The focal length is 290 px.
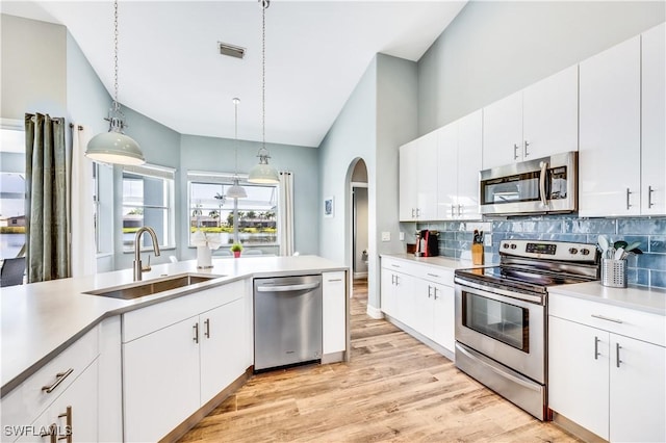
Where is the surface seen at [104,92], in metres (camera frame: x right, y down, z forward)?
(-3.26, -1.85, 4.09)

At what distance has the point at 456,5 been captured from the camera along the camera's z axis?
340cm

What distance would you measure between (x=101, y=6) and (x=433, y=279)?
4.31 metres

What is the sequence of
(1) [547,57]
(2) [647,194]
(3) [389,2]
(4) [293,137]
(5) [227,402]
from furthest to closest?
(4) [293,137], (3) [389,2], (1) [547,57], (5) [227,402], (2) [647,194]

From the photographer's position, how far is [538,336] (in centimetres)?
192

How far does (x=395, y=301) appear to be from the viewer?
3.60 metres

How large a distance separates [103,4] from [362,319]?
4560 mm

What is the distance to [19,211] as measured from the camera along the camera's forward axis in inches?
134

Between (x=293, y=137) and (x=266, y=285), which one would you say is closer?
(x=266, y=285)

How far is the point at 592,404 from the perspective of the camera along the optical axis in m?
1.67

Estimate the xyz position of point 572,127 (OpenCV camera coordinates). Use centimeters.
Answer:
(170, -67, 203)

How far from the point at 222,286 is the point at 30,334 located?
1.08 metres

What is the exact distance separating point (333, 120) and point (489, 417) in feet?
16.5

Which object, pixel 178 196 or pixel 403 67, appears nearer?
pixel 403 67

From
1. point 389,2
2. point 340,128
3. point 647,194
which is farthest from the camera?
point 340,128

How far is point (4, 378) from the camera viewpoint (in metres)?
0.74

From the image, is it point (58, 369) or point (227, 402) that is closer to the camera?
point (58, 369)

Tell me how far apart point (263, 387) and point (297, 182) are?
4.85 metres

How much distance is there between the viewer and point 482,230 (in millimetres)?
3150

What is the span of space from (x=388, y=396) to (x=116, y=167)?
5094 millimetres

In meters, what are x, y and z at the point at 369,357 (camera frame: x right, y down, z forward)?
(0.37, 1.34, 2.83)

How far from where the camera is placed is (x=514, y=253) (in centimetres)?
262

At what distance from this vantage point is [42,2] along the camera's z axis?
272 centimetres
